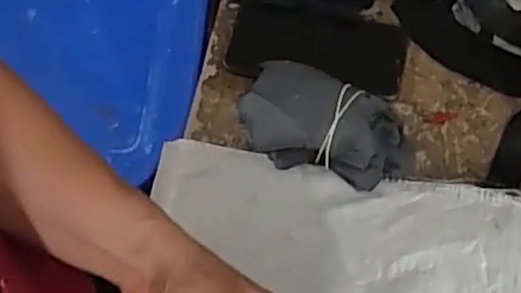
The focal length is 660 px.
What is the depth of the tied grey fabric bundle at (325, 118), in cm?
55.3
